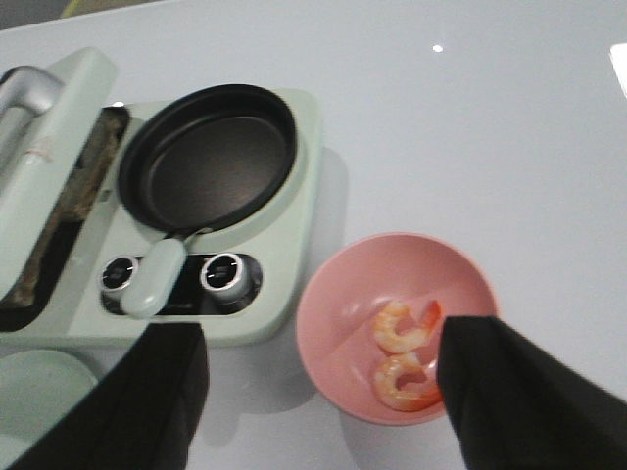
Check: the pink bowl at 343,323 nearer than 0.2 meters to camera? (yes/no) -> no
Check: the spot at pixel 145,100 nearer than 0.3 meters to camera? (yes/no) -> no
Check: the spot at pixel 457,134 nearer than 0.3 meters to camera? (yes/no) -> no
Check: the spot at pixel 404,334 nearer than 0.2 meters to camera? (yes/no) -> no
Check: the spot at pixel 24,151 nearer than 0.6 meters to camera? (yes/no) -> yes
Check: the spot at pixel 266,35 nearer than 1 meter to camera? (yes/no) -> yes
